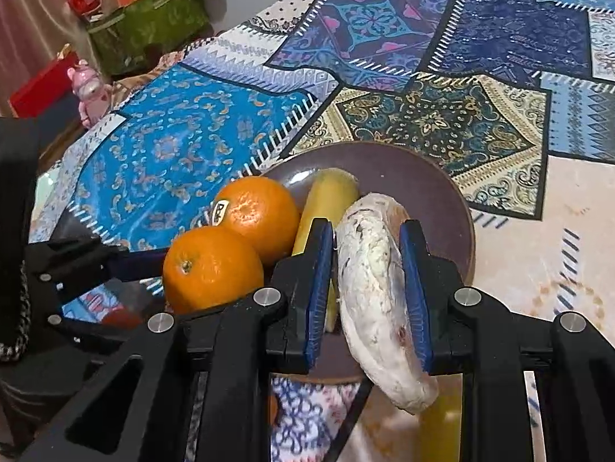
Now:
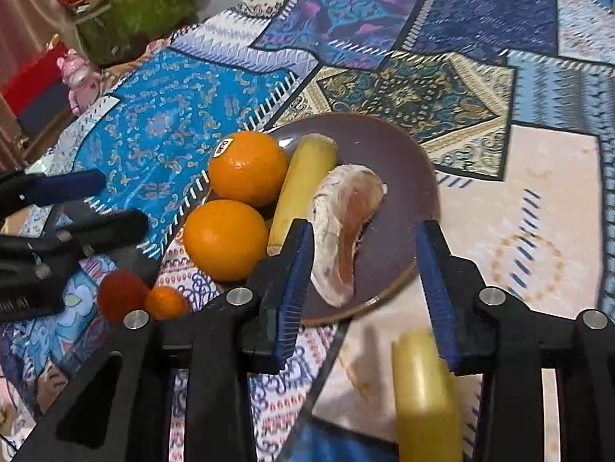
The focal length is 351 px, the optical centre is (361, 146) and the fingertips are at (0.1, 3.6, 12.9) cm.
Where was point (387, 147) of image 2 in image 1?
[415, 181]
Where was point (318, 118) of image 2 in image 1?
[339, 146]
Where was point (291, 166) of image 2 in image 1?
[306, 207]
